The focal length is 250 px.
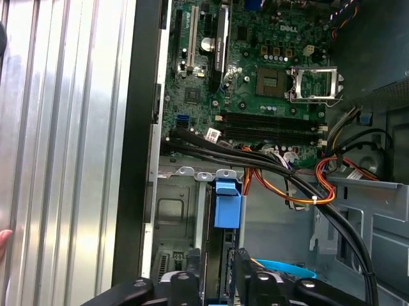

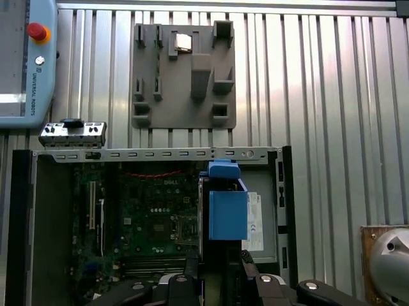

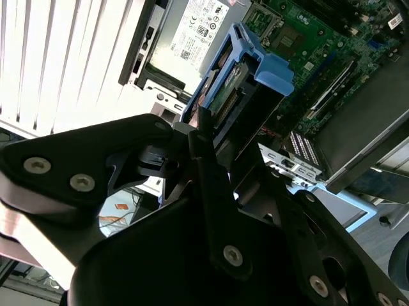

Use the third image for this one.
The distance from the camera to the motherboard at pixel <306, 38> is 40.8 centimeters.
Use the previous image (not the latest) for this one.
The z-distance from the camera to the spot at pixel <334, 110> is 52.5 centimeters.
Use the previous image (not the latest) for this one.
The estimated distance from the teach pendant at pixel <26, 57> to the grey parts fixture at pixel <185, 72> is 29.8 centimeters.
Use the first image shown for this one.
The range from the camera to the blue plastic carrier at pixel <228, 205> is 21.1 centimeters.
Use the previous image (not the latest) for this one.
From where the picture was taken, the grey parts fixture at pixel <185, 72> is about 50.8 centimeters away.
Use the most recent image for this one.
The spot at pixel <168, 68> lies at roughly 32.0 centimeters from the camera.
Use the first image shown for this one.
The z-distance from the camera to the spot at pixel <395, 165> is 36.4 centimeters.
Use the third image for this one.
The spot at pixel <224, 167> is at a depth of 9.9 centimeters.
